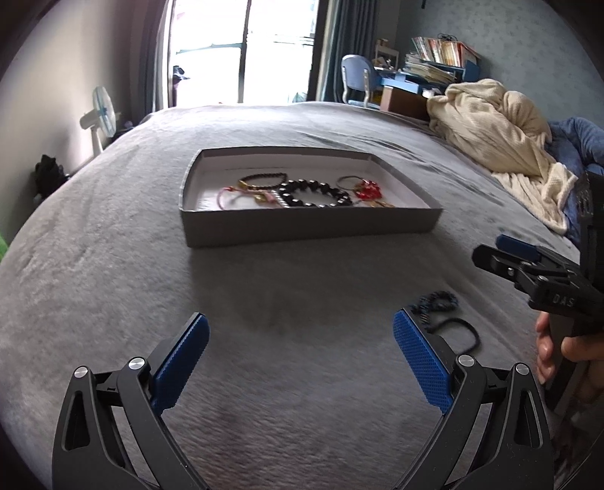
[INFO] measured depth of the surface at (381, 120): 95 cm
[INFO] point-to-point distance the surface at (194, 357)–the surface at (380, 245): 20 cm
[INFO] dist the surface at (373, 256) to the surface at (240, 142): 39 cm
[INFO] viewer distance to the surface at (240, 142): 45 cm
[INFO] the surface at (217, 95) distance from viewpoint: 222 cm
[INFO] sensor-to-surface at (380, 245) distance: 23 cm
